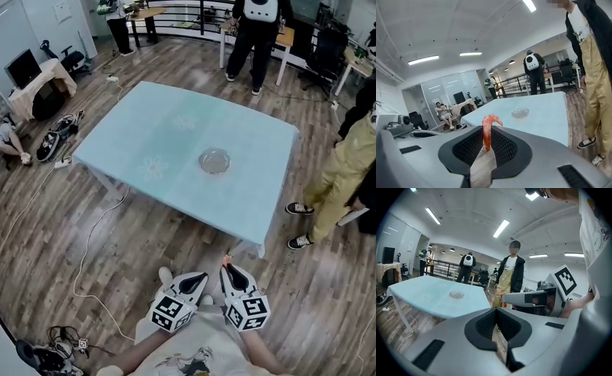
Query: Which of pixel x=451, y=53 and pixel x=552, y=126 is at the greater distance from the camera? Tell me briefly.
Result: I'd go with pixel x=451, y=53.
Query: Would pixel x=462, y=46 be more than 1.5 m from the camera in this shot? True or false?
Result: True
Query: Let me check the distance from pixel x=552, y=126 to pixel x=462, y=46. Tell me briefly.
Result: Around 4.32 m.
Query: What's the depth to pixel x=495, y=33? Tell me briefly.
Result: Estimated at 2.87 m.
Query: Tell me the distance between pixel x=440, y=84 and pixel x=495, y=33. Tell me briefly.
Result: About 3.79 m.
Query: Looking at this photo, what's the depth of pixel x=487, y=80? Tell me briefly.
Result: Close to 3.31 m.
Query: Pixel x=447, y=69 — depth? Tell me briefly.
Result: Roughly 3.09 m from the viewpoint.
